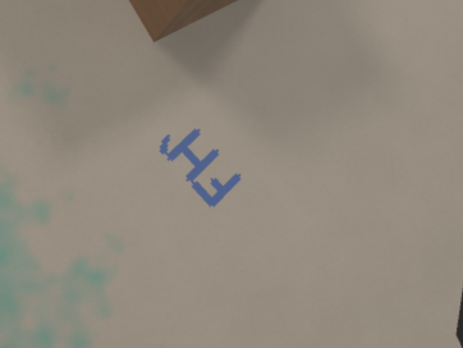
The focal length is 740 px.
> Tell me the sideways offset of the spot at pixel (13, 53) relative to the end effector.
left by 2.9 cm
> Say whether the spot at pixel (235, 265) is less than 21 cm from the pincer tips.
yes
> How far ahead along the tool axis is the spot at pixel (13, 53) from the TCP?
8.5 cm
